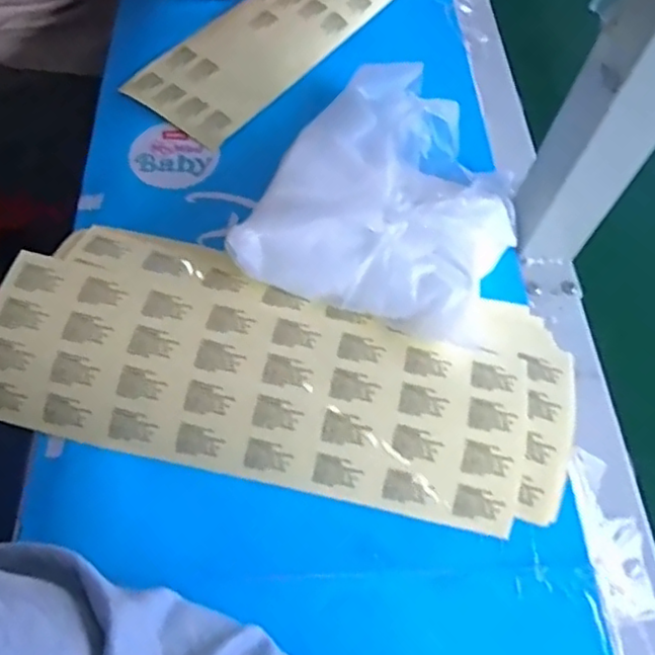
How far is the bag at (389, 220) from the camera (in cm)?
42.7
